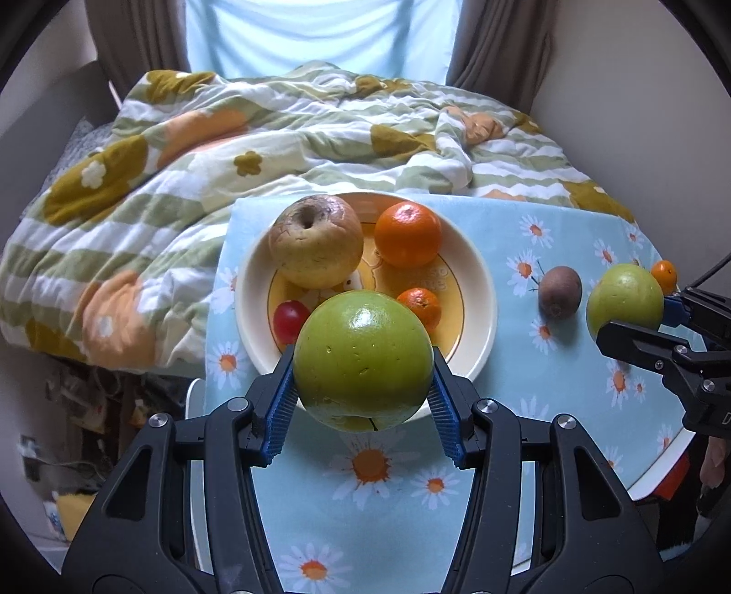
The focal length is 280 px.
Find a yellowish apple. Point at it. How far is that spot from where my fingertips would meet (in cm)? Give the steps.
Where the fingertips would meet: at (363, 353), depth ≈ 13.1 cm
Yellowish apple: at (315, 246), depth ≈ 18.0 cm
Forward = object depth - fingertip depth = 18.0 - 13.1 = 4.9 cm
Right of the fingertips ≈ -3.1 cm
Down from the fingertips ≈ -5.6 cm
Straight-line distance = √(forward² + right² + down²) = √(4.9² + (-3.1)² + (-5.6)²) = 8.1 cm
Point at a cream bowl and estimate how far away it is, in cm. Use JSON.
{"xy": [479, 283], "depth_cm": 21.9}
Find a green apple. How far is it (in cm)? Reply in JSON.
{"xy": [363, 356], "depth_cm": 7.9}
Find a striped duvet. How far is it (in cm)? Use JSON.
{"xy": [296, 137], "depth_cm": 59.0}
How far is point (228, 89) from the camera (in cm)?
57.7
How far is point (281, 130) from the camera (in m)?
0.609
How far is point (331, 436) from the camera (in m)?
0.175
